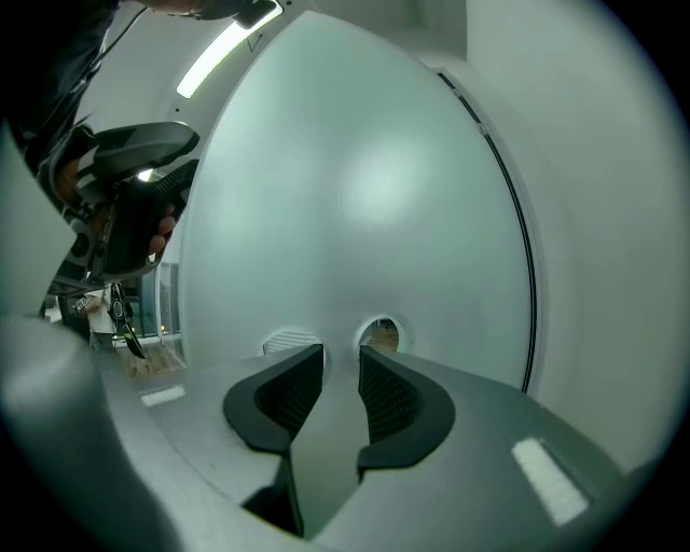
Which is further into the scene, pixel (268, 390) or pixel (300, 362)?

pixel (300, 362)

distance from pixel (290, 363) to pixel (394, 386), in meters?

0.052

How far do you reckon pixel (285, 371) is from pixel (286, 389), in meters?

0.010

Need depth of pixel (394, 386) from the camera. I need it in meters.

0.067

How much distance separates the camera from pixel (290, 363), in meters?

0.074

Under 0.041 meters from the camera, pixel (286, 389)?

no

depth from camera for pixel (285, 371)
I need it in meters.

0.066

